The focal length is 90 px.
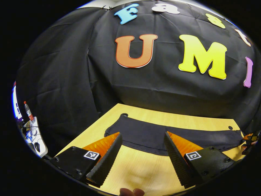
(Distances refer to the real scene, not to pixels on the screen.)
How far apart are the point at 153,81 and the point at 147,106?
8.97 inches

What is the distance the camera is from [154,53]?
0.478 m

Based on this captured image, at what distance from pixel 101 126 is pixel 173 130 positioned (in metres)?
0.422

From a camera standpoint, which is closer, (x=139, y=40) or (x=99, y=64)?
(x=139, y=40)

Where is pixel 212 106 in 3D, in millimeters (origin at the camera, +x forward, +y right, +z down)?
(416, 582, 70)

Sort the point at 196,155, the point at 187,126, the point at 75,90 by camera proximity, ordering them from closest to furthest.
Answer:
the point at 196,155, the point at 187,126, the point at 75,90

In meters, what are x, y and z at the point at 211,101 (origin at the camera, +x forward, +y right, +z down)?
(0.403, 0.541, 0.020)

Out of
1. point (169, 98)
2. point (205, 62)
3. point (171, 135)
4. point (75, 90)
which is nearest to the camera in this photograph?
point (171, 135)

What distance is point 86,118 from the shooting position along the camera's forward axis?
2.622 ft

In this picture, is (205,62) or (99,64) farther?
(99,64)

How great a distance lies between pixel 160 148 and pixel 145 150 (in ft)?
0.220

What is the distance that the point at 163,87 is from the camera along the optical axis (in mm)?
531

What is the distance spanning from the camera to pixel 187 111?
0.529 m

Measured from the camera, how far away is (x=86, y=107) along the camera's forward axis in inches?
30.60

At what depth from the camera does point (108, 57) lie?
61.9 centimetres

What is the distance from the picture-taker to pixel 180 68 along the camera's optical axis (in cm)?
43.1

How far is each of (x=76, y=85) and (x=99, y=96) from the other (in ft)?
0.841

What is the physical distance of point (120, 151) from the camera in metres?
0.319

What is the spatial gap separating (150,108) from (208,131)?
46.5 cm

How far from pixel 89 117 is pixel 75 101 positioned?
243mm

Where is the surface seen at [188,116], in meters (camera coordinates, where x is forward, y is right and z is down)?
(0.539, 0.433, 0.157)

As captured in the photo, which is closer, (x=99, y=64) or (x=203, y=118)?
(x=203, y=118)

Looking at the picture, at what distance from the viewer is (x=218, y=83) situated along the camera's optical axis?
0.330 metres
